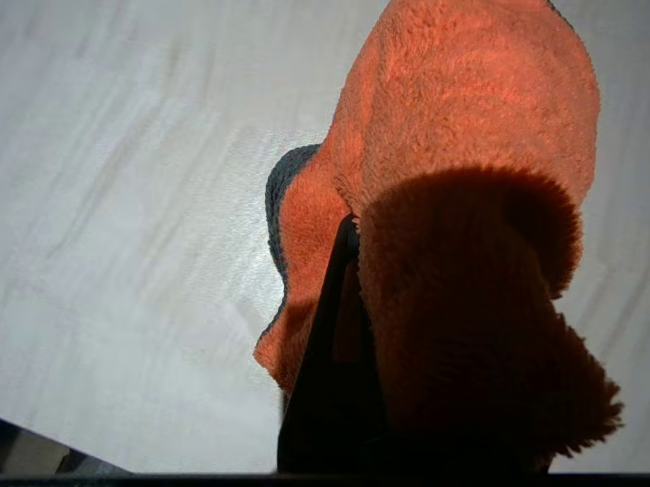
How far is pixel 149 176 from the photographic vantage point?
26.6cm

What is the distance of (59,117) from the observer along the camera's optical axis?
27.4cm

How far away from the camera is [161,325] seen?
0.838ft

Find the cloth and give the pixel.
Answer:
(466, 134)

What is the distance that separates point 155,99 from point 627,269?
294 mm

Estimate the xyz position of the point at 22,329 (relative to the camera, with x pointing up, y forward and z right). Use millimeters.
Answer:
(-49, 261, -170)

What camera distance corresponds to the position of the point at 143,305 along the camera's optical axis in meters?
0.258

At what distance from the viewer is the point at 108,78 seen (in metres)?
0.275

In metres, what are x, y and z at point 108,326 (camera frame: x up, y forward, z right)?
(-0.047, 0.258, -0.122)

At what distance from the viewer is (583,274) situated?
0.241 m

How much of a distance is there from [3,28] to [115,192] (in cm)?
12.7

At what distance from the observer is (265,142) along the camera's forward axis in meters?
0.263

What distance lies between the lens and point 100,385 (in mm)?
254

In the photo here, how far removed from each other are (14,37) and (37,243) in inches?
5.08

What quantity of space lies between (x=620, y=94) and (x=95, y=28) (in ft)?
1.052
